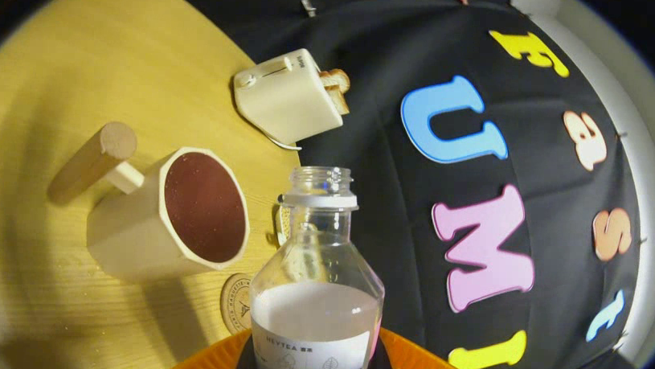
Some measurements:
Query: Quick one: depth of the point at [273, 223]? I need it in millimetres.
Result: 400
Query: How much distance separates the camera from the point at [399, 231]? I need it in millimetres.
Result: 682
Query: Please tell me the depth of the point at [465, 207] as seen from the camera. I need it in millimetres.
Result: 651
